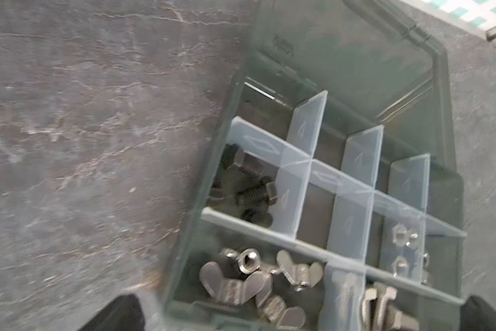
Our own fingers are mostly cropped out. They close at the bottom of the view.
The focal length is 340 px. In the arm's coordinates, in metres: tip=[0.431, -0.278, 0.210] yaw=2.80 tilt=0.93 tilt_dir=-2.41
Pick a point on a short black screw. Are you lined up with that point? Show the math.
Short black screw: pixel (237, 158)
Where the gripper would land if it went straight down: (149, 273)
Offset right in the picture ≈ 0.057 m
Offset up in the picture ≈ 0.085 m
Picture right, in the arm's axes = (cos(yaw), sin(yaw)) = (cos(2.80), sin(2.80)) = (-0.942, 0.335)
Picture up, in the arm's axes = (-sin(yaw), cos(yaw)) = (-0.335, -0.942)
Move = offset right × picture right + offset up × picture up = 0.057 × (-0.942, 0.335) + 0.085 × (-0.335, -0.942) = (-0.082, -0.061) m
Goal = tip + move = (0.431, -0.278) + (-0.082, -0.061) = (0.349, -0.339) m
Length of the move = √((-0.082)² + (-0.061)²) = 0.102 m
Lined up (within 0.02 m)? 0.102 ≥ 0.02, so no
